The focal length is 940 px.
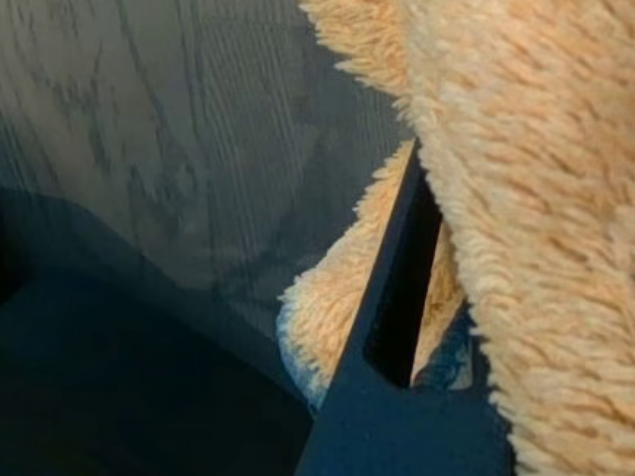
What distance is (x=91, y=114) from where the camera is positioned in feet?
1.73

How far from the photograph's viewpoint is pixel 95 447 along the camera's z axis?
0.39 m

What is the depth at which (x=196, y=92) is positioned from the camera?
505 mm

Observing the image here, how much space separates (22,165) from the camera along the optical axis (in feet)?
1.83

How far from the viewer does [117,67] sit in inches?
19.97

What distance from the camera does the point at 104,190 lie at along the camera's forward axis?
55.6 centimetres

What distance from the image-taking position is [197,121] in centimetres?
51.4

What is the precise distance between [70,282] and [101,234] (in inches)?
1.71

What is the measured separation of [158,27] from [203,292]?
169mm

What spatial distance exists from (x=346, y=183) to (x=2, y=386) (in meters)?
0.21

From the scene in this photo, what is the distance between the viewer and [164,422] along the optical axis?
47.3 cm

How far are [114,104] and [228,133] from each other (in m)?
0.06

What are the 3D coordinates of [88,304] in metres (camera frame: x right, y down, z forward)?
(-0.117, 0.032, 0.524)

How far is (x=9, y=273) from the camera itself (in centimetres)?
60.3

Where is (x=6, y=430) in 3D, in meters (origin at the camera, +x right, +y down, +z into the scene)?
(-0.109, 0.067, 0.370)

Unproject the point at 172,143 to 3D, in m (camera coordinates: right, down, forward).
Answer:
(-0.077, -0.053, 0.527)

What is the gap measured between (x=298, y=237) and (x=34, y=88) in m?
0.16
